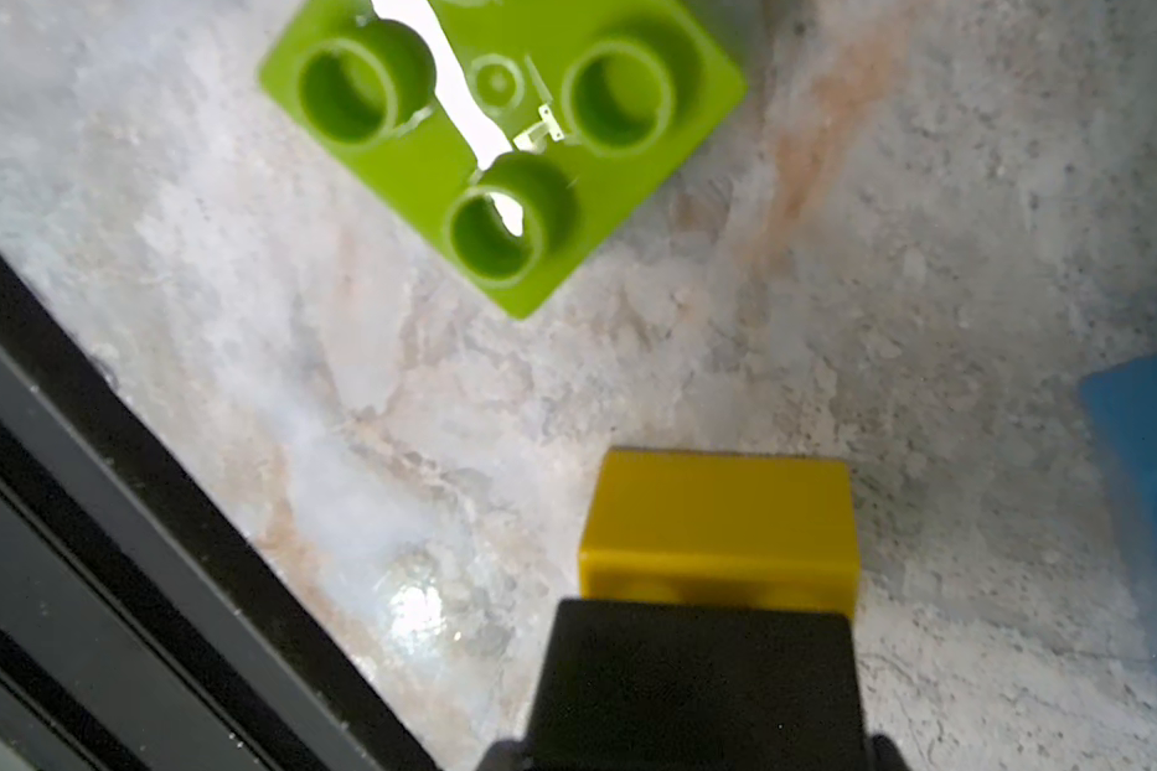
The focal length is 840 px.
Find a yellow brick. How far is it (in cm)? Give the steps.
Position in the image: (709, 527)
Endpoints: (587, 520), (856, 539)
Size in pixels = sqrt((856 - 587)^2 + (539 - 520)^2) = 270 px
Physical size: about 3.2 cm
Distance = focal length * physical size / size in pixels = 840 * 3.2 / 270 = 10.0 cm
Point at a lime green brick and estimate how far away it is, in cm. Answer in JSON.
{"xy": [495, 62], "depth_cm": 6.9}
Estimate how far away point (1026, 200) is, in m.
0.09
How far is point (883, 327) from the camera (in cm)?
9.9
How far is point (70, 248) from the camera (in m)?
0.10
